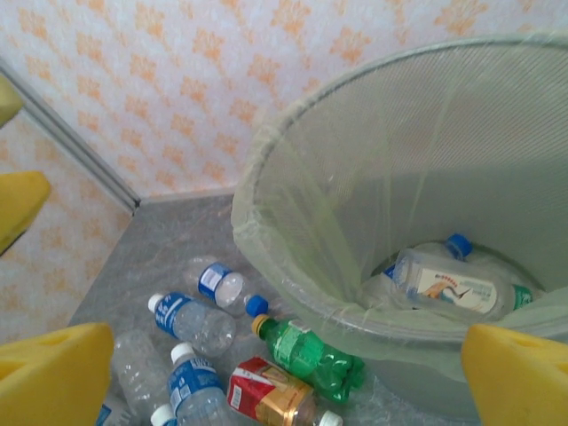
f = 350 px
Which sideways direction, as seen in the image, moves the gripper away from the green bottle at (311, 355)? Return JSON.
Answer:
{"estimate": "left"}
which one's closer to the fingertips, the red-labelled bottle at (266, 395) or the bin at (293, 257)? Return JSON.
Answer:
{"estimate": "bin"}
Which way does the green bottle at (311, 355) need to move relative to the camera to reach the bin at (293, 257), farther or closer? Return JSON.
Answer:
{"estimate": "closer"}
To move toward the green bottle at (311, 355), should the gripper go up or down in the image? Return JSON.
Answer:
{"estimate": "down"}
